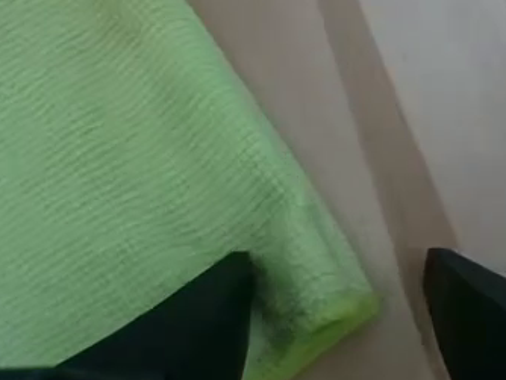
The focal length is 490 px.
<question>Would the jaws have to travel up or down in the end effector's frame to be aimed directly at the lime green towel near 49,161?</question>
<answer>up</answer>
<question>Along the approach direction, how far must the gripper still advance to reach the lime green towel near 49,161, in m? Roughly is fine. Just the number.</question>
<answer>0.02</answer>
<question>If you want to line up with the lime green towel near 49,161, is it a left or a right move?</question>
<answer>left</answer>
